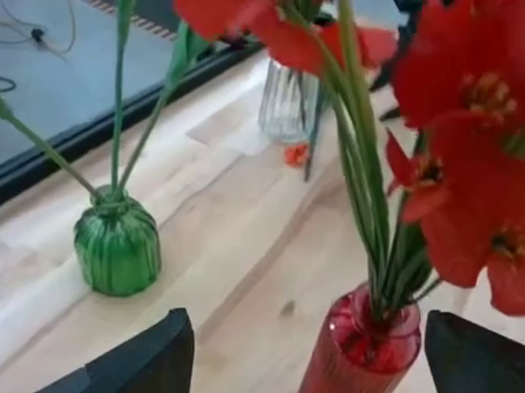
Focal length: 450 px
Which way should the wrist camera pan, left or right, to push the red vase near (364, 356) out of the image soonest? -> Left
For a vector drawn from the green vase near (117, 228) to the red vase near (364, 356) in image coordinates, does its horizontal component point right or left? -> Right
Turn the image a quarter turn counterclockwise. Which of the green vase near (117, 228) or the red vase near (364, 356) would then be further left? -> The green vase
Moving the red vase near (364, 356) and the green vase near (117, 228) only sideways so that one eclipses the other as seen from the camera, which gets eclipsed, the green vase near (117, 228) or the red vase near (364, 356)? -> The green vase
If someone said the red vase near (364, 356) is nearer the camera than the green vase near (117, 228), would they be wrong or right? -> Right
